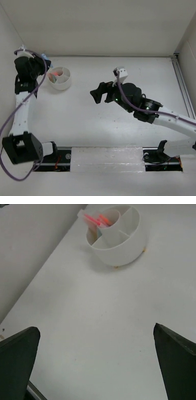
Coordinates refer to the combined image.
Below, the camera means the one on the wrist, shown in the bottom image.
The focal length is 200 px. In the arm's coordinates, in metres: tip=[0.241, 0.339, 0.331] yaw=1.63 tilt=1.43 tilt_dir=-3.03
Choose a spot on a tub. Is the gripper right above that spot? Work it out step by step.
Tub: at (122, 249)
Going straight down, the gripper lands at: (165, 388)
Offset right in the picture ~ -0.033 m
Offset up in the picture ~ 0.300 m
Picture right, in the arm's axes = (cos(yaw), sin(yaw)) = (cos(1.63), sin(1.63)) = (-0.059, 0.998)
Picture up, in the arm's axes = (-sin(yaw), cos(yaw)) = (-0.998, -0.059)
Move = offset right * picture right + offset up * picture up = -0.033 * (-0.059, 0.998) + 0.300 * (-0.998, -0.059) = (-0.297, -0.051) m
New position = tip + move = (0.241, 0.339) + (-0.297, -0.051) = (-0.056, 0.288) m
Length of the move = sqrt((-0.297)**2 + (-0.051)**2) = 0.301 m
Lined up (within 0.02 m)? 0.301 >= 0.02, so no
